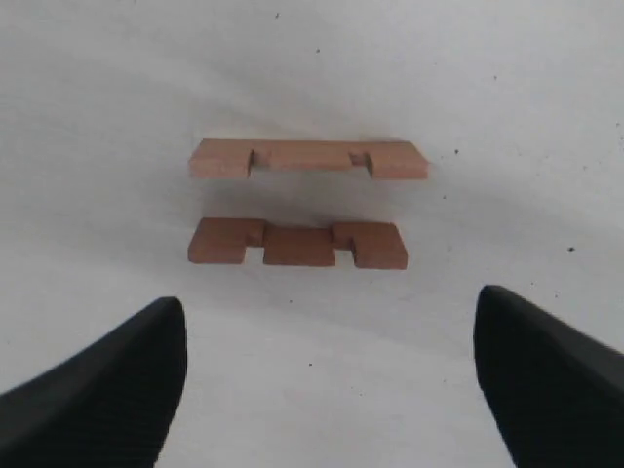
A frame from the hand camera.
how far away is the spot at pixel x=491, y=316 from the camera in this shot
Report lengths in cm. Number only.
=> 10.9
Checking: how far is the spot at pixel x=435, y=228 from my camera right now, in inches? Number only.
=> 7.4
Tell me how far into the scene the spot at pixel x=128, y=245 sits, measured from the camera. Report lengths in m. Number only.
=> 0.186
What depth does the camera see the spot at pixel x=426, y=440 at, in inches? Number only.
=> 9.3
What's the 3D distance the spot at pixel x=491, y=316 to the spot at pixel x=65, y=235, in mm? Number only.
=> 153
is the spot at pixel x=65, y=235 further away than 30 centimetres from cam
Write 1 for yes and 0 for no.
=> 0
